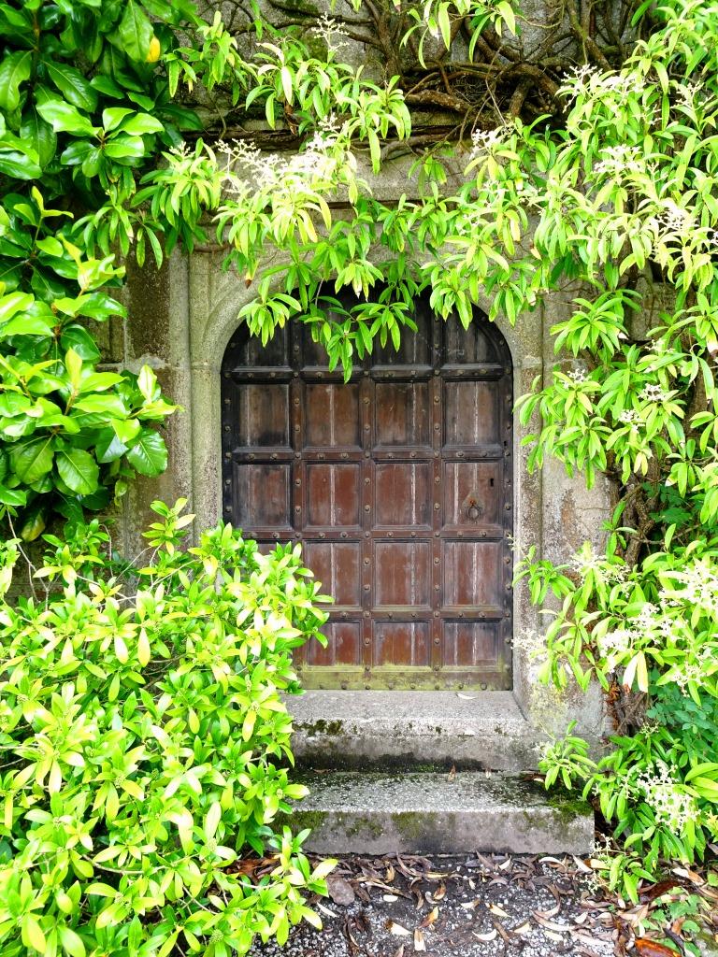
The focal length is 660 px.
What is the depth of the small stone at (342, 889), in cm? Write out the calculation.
Endpoints: (338, 875), (338, 905)
True span ≈ 10.1 cm
Span in the image = 905 - 875 = 30 px
Depth = focal length · true span / span in the image = 660 · 10.1 / 30 = 222.2 cm
